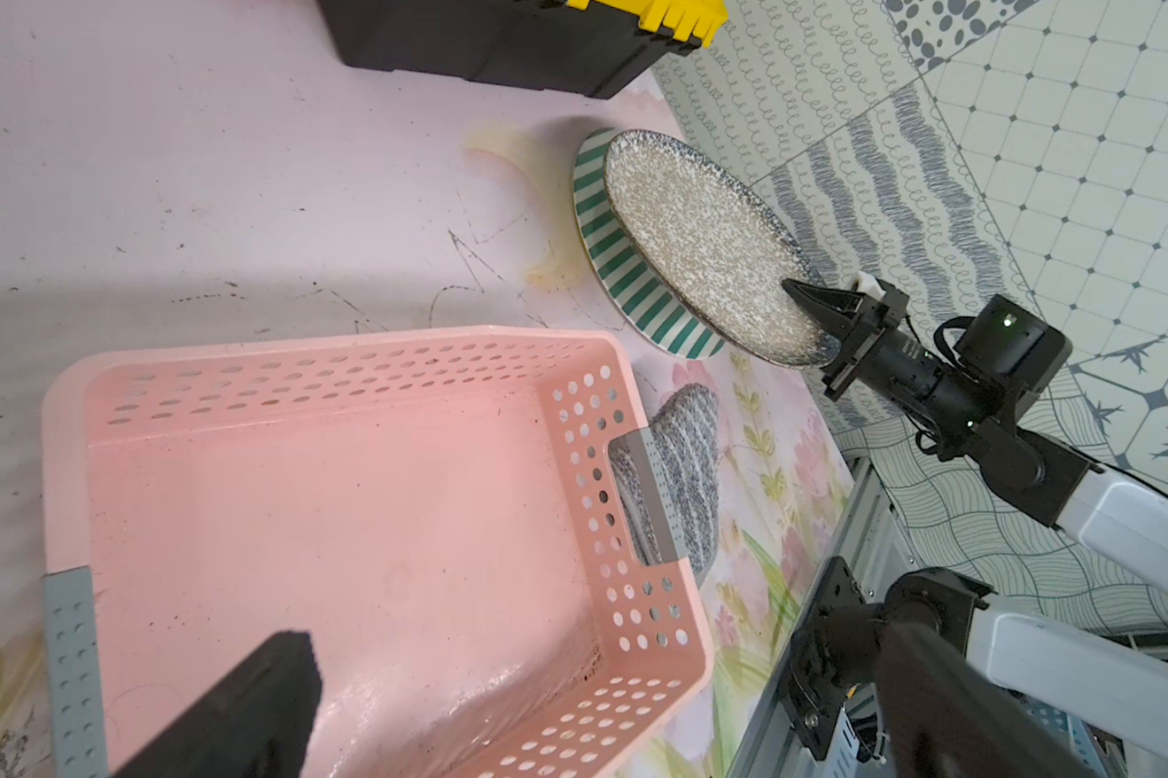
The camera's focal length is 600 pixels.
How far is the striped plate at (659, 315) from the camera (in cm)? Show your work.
Physical size: about 20.3 cm
Edges: (580, 149), (685, 357)
Size in pixels = sqrt((685 - 580)^2 + (357 - 149)^2) = 233 px
Depth = focal length * physical size / size in pixels = 600 * 20.3 / 233 = 52.3 cm
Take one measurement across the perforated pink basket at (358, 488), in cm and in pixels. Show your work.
Physical size: about 29.9 cm
Edges: (46, 625), (693, 582)
Size in pixels = sqrt((693 - 46)^2 + (625 - 582)^2) = 648 px
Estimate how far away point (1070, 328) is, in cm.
66.7
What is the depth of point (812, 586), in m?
0.61
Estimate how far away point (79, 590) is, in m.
0.18
